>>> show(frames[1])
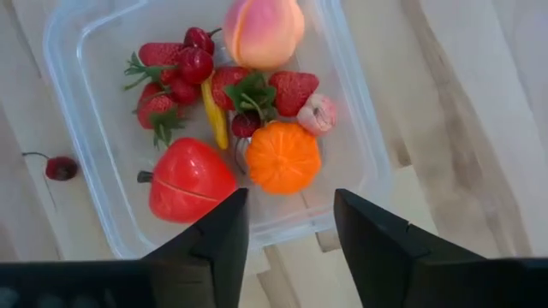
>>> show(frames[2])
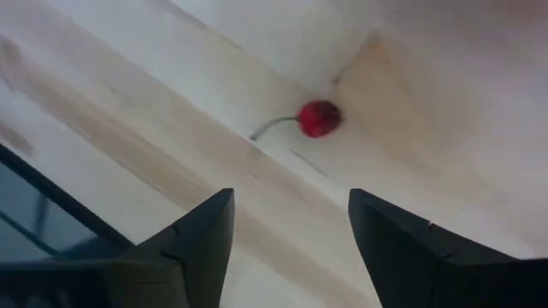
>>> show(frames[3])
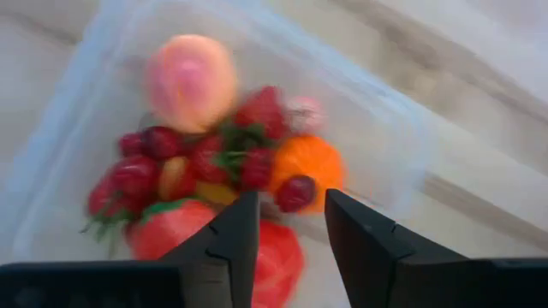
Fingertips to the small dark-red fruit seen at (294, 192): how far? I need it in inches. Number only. 2.4
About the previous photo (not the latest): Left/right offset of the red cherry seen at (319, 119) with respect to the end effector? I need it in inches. right by 0.5
